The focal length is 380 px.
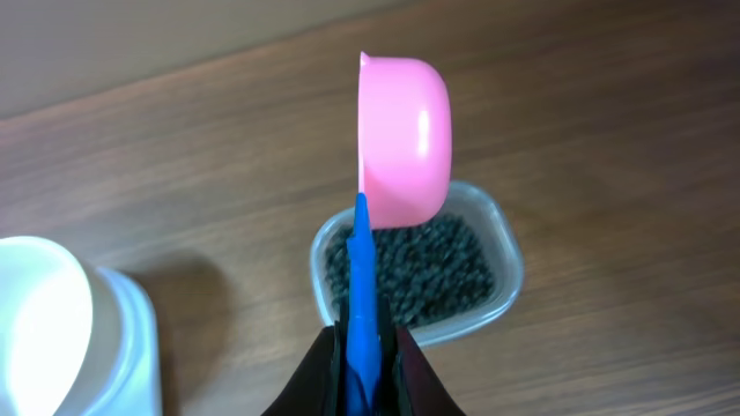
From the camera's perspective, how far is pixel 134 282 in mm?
387

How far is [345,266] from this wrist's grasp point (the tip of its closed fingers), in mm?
208

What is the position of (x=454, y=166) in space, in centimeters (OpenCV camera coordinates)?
(9.5, -4.3, 40.1)

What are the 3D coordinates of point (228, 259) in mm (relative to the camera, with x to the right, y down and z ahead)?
(-143, 54, 388)

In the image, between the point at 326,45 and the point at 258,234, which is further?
the point at 326,45

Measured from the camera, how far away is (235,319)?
0.365m

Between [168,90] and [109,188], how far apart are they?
14.4cm

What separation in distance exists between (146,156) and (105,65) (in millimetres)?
133

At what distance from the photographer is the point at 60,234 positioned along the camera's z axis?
0.418 m

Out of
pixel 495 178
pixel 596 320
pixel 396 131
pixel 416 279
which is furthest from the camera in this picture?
pixel 495 178

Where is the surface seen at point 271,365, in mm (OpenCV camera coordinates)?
(-88, 147, 346)

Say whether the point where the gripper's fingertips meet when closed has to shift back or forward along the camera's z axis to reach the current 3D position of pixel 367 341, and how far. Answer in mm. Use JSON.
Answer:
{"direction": "back", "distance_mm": 18}

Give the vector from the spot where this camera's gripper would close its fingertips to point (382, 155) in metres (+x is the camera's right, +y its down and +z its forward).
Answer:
(0.006, -0.053, 0.033)

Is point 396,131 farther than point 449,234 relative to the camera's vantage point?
No

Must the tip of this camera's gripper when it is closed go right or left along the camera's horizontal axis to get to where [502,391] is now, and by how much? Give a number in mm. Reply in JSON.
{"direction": "right", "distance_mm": 117}

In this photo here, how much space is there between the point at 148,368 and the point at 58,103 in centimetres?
38.5

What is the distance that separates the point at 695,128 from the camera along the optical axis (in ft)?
1.278

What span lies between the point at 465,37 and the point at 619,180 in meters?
0.243

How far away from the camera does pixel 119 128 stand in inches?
18.30

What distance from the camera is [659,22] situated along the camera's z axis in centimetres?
44.4

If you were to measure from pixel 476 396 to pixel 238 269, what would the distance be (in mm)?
254

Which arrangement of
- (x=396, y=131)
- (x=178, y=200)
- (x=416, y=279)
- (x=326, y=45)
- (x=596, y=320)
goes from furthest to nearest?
(x=326, y=45), (x=178, y=200), (x=596, y=320), (x=416, y=279), (x=396, y=131)

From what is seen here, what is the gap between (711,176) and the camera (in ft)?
1.212

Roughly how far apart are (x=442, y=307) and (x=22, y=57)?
0.538 m

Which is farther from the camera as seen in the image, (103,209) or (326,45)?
(326,45)

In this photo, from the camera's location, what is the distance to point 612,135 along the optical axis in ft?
1.298

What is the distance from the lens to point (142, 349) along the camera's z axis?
0.340 meters
